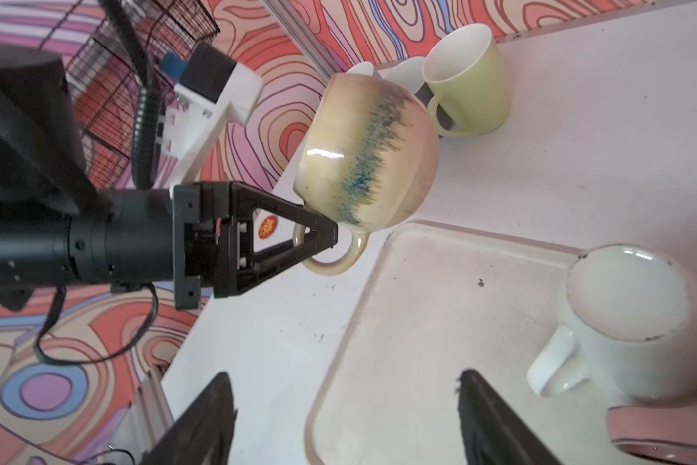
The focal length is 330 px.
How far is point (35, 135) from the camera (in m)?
0.157
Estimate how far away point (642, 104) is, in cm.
32.1
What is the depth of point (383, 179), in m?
0.199
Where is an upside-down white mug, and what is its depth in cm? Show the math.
Pixel: (625, 310)
Edge pixels: (620, 397), (636, 246)
Span in pixels = √((636 − 620)² + (397 − 246)²) = 152 px
Actual span ≈ 8.4 cm
Distance = focal length × actual span / span in pixels = 330 × 8.4 / 152 = 18.2 cm
